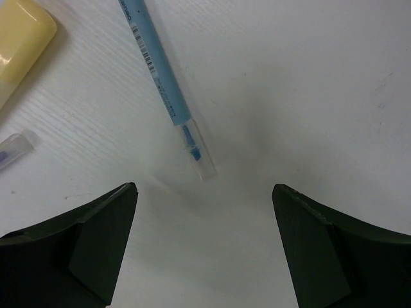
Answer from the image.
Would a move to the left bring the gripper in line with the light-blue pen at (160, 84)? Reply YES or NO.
YES
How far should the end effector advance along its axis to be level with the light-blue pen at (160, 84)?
41 millimeters
